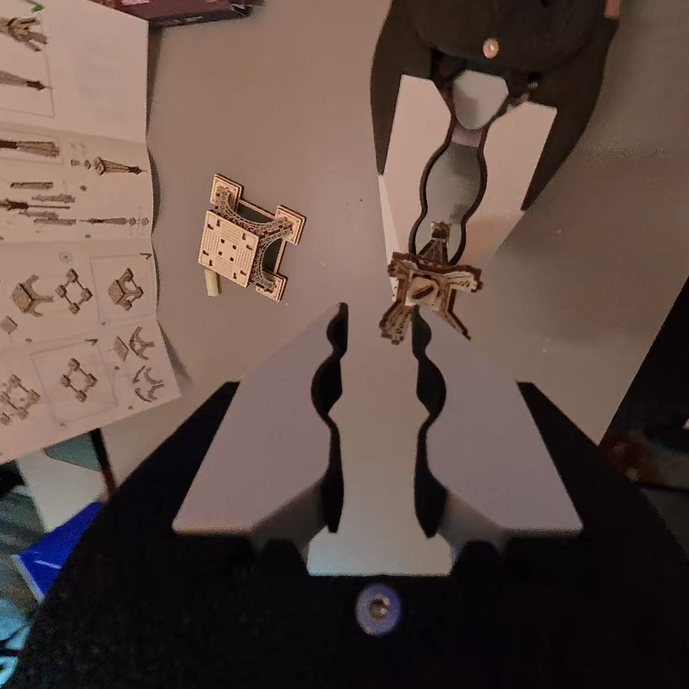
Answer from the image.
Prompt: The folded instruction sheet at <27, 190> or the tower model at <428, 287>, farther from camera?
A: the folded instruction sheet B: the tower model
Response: A: the folded instruction sheet

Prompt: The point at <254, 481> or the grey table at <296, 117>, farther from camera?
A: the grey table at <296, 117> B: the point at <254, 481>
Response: A: the grey table at <296, 117>

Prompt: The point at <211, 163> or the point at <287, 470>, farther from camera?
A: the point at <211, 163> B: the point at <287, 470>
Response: A: the point at <211, 163>

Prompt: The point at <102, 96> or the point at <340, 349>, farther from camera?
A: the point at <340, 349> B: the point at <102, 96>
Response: B: the point at <102, 96>

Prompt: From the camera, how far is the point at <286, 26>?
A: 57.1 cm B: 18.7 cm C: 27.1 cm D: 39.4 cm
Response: C: 27.1 cm

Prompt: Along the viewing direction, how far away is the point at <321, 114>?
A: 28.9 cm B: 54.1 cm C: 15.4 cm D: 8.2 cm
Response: A: 28.9 cm

